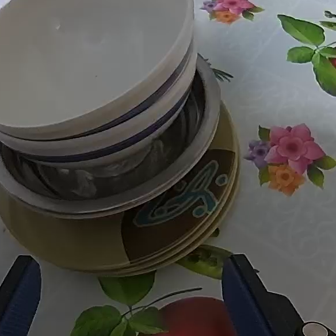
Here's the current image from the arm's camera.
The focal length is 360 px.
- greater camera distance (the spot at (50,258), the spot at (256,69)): spot at (256,69)
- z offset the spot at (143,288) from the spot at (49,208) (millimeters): 35
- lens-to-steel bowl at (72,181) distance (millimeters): 157
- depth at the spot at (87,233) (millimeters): 173
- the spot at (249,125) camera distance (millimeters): 237
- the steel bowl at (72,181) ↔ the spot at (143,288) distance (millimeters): 73
